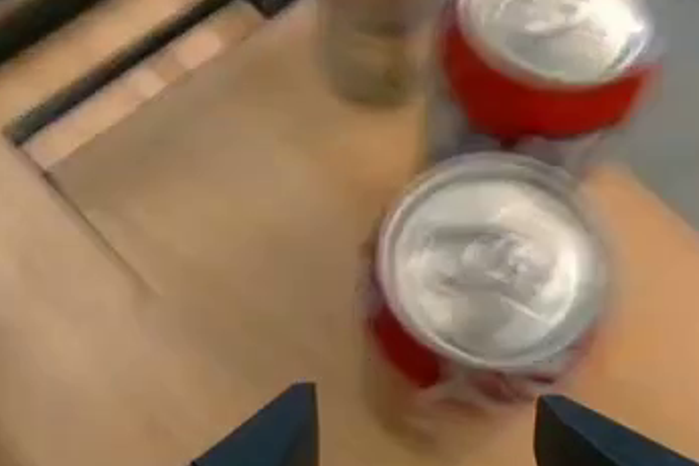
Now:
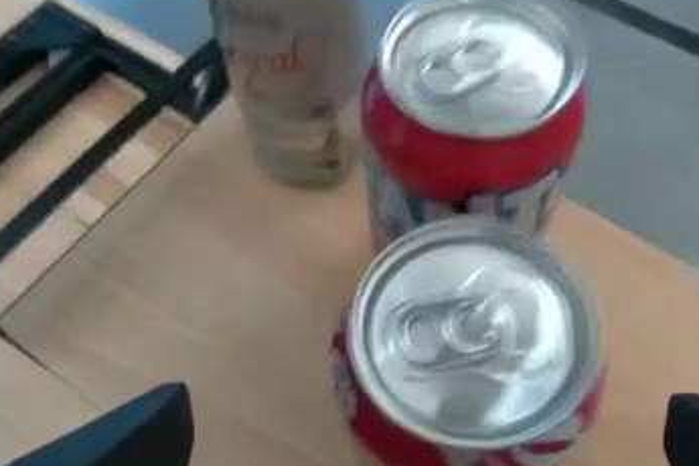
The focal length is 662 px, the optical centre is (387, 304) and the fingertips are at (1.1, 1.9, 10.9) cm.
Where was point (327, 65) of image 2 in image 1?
out of view
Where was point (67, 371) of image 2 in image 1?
[111, 233]
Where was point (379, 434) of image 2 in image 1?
[391, 336]
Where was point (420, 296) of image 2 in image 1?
[452, 219]
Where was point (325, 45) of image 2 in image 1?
out of view
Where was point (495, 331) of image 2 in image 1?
[515, 263]
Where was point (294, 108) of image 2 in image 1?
[370, 20]
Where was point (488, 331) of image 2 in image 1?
[508, 262]
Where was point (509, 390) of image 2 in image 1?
[515, 318]
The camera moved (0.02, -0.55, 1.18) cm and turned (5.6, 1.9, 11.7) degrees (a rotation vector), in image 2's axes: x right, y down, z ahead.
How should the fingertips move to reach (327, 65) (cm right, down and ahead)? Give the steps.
Match in image 1: out of view, so can't triangulate
Depth by eye: about 24.2 cm
Right of the camera = (x - centre x) * depth / focal length = (327 - 387) * 24.2 / 662 = -2.2 cm
Down from the camera = (y - centre y) * depth / focal length = (65 - 304) * 24.2 / 662 = -8.7 cm
From the fingertips = (right, down, depth) - fingertips = (-2.2, -8.7, 24.2) - (1.1, 1.9, 10.9) = (-3.3, -10.6, 13.3) cm
Would closing now pinch that exact spot? no
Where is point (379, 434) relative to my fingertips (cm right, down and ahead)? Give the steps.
Match in image 1: (391, 336)
Lens distortion: small
Corrected for the turn = (391, 336) rotated by (-5.6, -1.9, -11.7) degrees = (382, 402)
Disparity in y = 402 - 434 = -32 px
Pixels from centre = 402 - 304 = 98 px
Depth = (focal length * move down - pixels from centre * move ahead) / disparity = (662 * (-0.55) - 98 * 1.18) / (-32) = (-364.1 - 115.64) / (-32) = -479.74 / (-32) = 15.0 cm
Right of the camera = (x - centre x) * depth / focal length = (379 - 387) * 15.0 / 662 = -0.2 cm
Down from the camera = (y - centre y) * depth / focal length = (434 - 304) * 15.0 / 662 = 2.9 cm
From the fingertips = (right, down, depth) - fingertips = (-0.2, 2.9, 15.0) - (1.1, 1.9, 10.9) = (-1.3, 1.0, 4.1) cm
Would closing now pinch that exact spot? no
